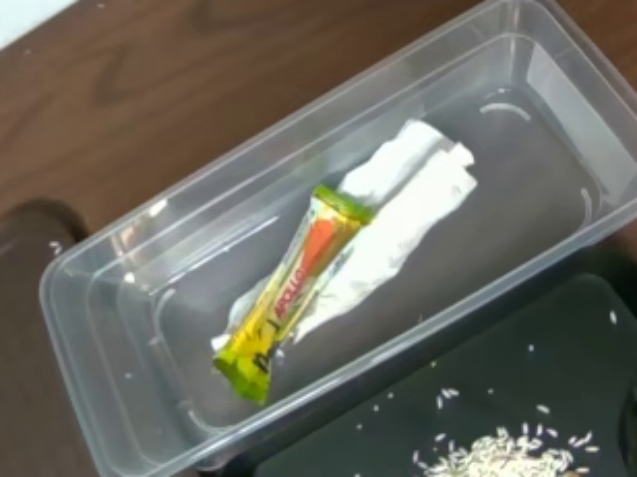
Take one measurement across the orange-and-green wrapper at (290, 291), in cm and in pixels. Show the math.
Real size ≈ 13.4 cm
Opposite edges: (234, 389), (345, 198)
Size in the image = √((345 - 234)² + (389 - 198)²) = 221 px
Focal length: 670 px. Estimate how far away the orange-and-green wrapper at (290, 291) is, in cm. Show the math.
Depth = focal length × real size / size in the image = 670 × 13.4 / 221 = 40.6 cm
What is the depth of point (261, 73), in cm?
49.6
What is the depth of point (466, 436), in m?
0.388
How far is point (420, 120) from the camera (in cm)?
43.4
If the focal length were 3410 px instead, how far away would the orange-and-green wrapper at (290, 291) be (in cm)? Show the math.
Depth = focal length × real size / size in the image = 3410 × 13.4 / 221 = 206.8 cm
